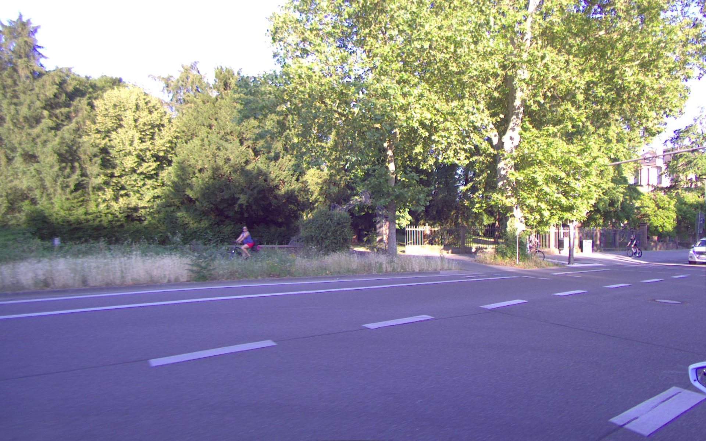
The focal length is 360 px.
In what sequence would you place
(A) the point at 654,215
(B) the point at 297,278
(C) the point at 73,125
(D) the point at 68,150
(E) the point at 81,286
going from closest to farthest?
(E) the point at 81,286 → (B) the point at 297,278 → (D) the point at 68,150 → (C) the point at 73,125 → (A) the point at 654,215

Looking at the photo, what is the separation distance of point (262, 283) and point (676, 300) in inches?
394

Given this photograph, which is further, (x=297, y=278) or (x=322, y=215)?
(x=322, y=215)

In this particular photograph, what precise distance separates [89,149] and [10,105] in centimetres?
504

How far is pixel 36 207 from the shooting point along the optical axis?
75.6 ft

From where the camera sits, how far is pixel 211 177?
91.2 ft

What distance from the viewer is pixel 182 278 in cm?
995

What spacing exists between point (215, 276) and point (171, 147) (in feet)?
80.3

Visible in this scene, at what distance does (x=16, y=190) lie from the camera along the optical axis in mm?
23716

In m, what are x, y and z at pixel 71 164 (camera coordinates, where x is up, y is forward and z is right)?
(3.94, 25.25, -19.79)

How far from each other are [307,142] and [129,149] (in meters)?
19.1

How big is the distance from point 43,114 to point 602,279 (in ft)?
111

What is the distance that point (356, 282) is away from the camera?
426 inches

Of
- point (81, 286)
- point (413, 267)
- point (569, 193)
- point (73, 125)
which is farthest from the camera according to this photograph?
point (73, 125)

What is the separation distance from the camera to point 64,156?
2461 cm

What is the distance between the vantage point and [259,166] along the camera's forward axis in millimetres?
27574

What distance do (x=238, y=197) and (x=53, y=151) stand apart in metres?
11.6

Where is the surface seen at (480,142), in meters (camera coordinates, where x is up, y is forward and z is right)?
(2.94, 13.77, 4.74)

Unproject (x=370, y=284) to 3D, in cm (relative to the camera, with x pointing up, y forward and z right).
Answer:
(-167, 1024, 43)

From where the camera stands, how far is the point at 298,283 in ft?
33.6

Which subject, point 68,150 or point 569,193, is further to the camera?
point 68,150

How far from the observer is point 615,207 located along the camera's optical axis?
32704 millimetres

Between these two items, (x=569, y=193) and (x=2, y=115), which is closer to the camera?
(x=569, y=193)
